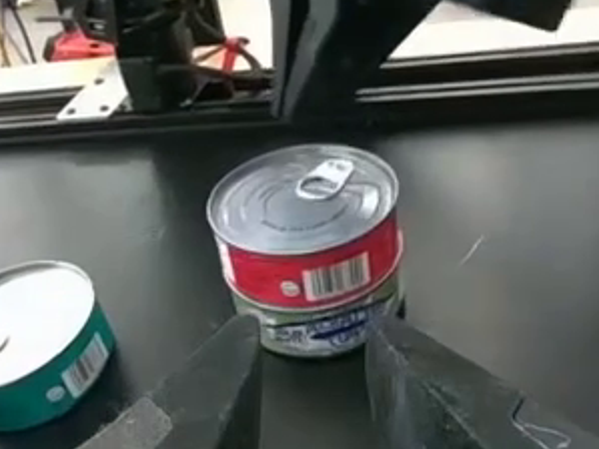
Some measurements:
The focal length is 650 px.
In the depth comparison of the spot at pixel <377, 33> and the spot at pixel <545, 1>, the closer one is the spot at pixel <545, 1>.
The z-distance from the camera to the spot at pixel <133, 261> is 0.378 meters.
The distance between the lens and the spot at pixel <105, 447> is 0.061 meters.
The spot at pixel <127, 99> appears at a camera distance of 0.514 meters.
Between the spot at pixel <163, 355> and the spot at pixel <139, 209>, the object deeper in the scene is the spot at pixel <139, 209>.
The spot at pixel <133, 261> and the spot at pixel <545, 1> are 0.255 meters apart.
